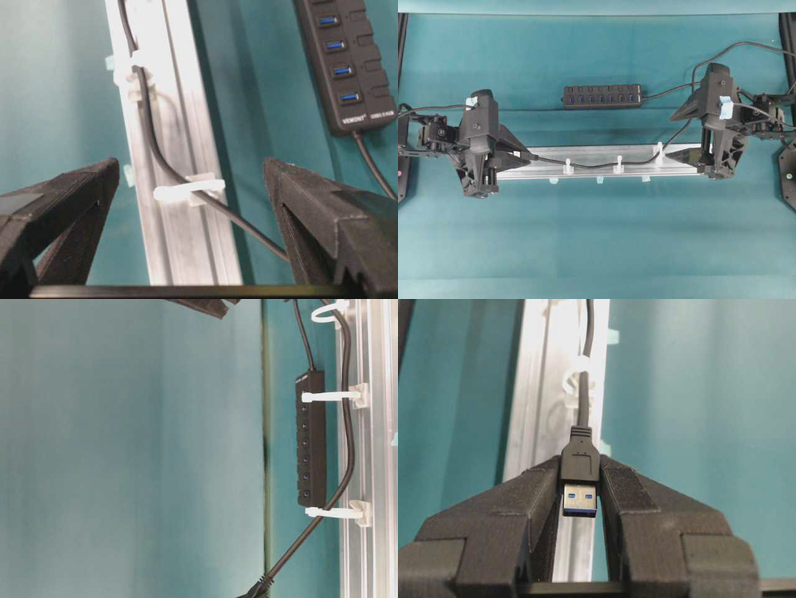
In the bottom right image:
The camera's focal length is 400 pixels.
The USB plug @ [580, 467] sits 15 centimeters from the camera.
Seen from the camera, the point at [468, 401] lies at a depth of 28 centimeters.
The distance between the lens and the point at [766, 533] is 28 centimeters.
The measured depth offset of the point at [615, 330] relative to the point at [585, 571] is 7 centimeters.
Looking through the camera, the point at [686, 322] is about 32 centimeters away.
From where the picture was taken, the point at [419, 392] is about 28 centimeters away.
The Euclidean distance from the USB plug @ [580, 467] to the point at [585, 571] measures 11 centimeters.
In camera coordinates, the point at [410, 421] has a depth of 28 centimeters.
